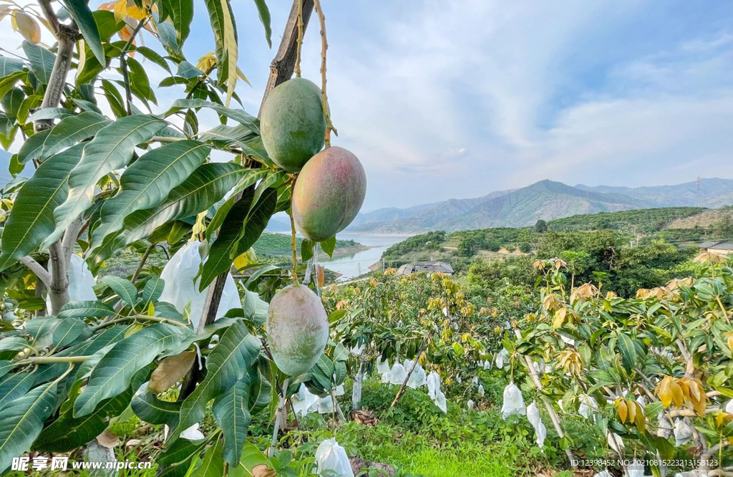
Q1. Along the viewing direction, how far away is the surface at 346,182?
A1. Around 48.4 cm.

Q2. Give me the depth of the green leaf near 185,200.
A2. Around 51.8 cm.

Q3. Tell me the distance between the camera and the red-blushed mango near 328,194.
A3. Around 47.5 cm.

